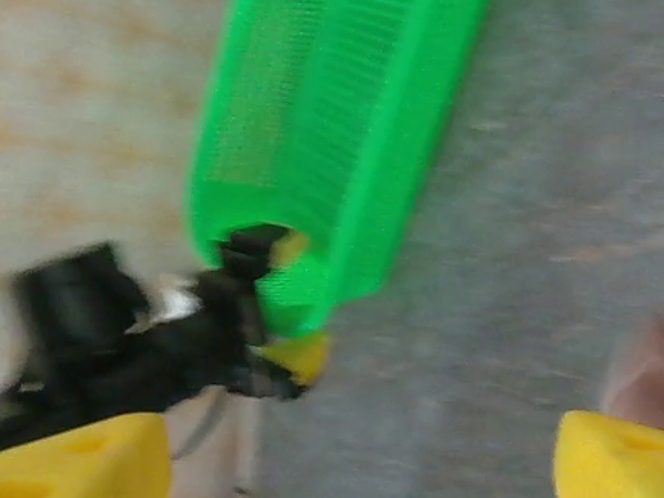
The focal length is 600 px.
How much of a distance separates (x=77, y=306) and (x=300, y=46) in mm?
363

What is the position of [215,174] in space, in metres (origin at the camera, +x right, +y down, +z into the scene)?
(-0.119, -0.077, 0.621)

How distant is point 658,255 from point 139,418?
0.358 m

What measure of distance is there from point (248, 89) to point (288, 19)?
8.1 centimetres

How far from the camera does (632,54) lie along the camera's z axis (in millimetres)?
376

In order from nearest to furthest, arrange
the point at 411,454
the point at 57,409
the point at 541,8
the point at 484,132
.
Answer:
the point at 57,409
the point at 541,8
the point at 484,132
the point at 411,454

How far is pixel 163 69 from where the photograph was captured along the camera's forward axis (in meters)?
0.689

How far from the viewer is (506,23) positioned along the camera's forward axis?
452 millimetres

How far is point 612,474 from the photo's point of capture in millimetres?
76

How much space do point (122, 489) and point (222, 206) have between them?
0.552m

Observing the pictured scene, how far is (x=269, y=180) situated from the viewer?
2.129 feet

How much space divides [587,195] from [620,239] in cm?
3.7

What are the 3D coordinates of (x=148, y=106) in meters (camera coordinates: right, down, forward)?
(-0.208, -0.162, 0.683)

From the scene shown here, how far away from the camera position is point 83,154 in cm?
64.6

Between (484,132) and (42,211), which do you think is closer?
(484,132)

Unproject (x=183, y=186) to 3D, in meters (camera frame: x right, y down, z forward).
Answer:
(-0.176, -0.075, 0.720)

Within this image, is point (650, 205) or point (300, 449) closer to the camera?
point (650, 205)

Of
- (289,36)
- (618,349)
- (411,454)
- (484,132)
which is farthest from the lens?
(289,36)

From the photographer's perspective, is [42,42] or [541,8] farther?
[42,42]

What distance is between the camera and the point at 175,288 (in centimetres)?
50.0

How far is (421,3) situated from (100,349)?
302 millimetres

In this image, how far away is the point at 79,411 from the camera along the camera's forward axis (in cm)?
35.7

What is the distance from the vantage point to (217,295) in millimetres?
433
